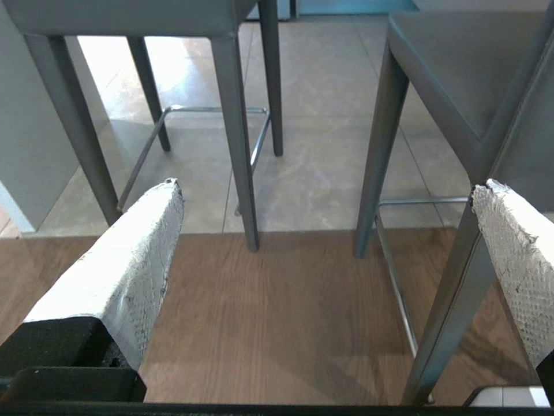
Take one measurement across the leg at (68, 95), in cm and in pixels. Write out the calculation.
Physical size ≈ 37.3 cm
Edge pixels: (43, 36), (116, 203)
Apparent size = √((116 - 43)² + (203 - 36)²) = 182 px
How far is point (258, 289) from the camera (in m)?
0.867
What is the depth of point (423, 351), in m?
0.485
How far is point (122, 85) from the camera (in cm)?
159.2
